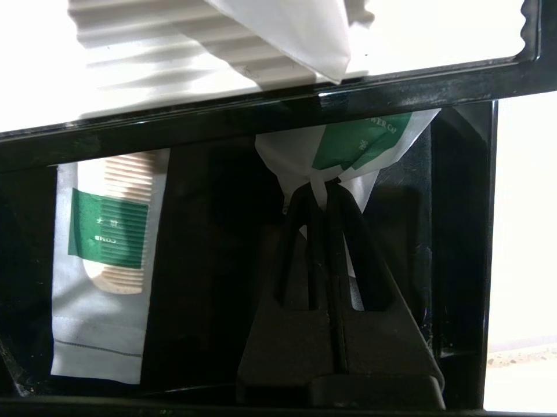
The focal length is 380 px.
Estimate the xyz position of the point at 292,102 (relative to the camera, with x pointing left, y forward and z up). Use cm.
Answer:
(-0.3, 8.9, 2.5)

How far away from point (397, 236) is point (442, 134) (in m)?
0.045

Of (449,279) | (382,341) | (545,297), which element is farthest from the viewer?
(545,297)

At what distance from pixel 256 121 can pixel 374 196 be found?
7.4 centimetres

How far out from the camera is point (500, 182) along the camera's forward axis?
0.536 ft

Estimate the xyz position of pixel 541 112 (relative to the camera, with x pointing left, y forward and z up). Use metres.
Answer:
(-0.111, 0.154, 0.040)

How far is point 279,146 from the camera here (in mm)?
120

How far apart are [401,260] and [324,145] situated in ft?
0.237

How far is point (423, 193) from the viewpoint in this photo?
0.485 feet

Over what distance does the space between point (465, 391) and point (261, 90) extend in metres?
0.139

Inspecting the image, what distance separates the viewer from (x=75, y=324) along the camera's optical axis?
6.44 inches

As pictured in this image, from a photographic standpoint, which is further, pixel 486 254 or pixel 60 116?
pixel 486 254

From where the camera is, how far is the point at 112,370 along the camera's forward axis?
0.173m

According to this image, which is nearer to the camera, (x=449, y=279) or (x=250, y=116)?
(x=250, y=116)

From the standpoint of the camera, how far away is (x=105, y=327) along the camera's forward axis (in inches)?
6.46

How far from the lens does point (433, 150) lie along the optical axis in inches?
5.56

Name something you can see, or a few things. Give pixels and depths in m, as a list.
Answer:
- box [463, 231]: 0.130 m
- packaged comb [104, 255]: 0.151 m

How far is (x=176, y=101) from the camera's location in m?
0.090
